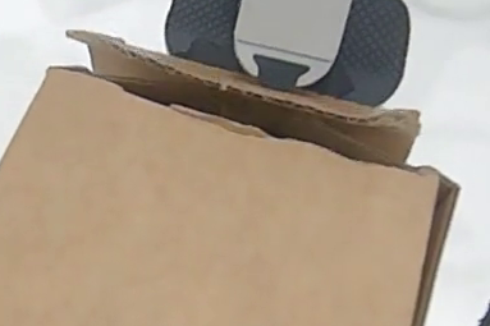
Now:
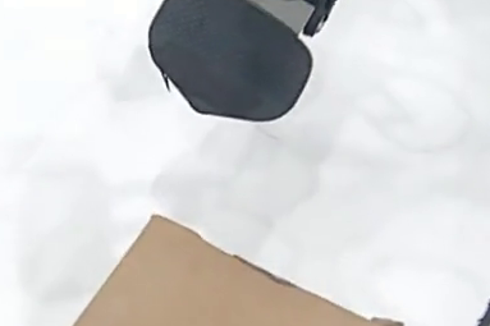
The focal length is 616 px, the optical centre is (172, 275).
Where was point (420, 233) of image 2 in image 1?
[459, 92]
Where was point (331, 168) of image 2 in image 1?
hidden
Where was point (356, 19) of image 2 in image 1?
out of view
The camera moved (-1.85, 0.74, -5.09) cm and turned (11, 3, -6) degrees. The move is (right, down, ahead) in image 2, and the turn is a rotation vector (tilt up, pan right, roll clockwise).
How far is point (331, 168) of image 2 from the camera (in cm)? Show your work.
Same point in image 1: hidden, so can't triangulate
Depth ~ 32.4 cm
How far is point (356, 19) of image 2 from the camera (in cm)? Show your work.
Same point in image 1: out of view, so can't triangulate
Depth ~ 40.8 cm
